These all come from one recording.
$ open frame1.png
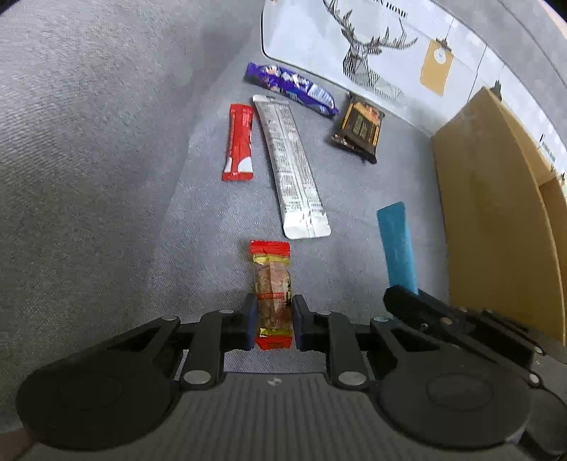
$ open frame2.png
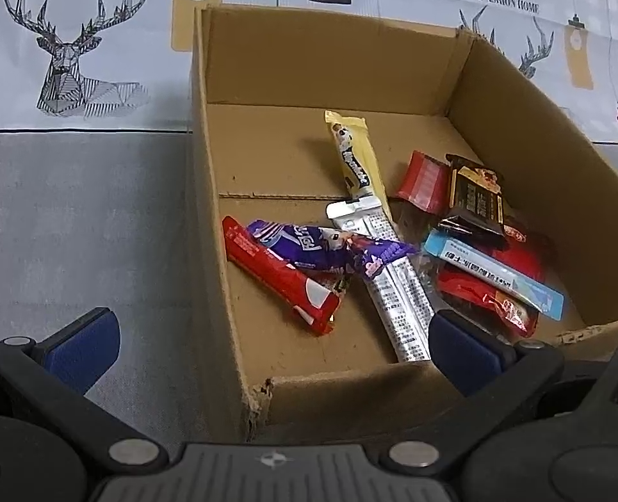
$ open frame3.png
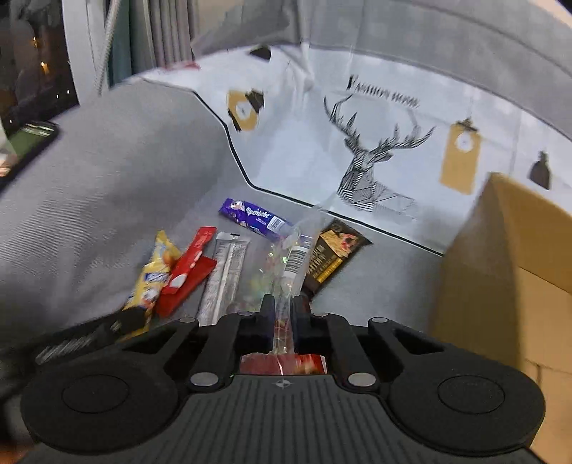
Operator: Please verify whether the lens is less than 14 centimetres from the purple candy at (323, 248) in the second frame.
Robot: No.
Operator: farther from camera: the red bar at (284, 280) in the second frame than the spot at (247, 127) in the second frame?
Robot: No.
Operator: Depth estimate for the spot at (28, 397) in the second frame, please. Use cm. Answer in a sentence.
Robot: The estimated depth of the spot at (28, 397) in the second frame from the camera is 7.1 centimetres.
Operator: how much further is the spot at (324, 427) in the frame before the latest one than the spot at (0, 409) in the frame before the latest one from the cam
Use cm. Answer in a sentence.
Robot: The depth of the spot at (324, 427) in the frame before the latest one exceeds that of the spot at (0, 409) in the frame before the latest one by 7.6 centimetres.
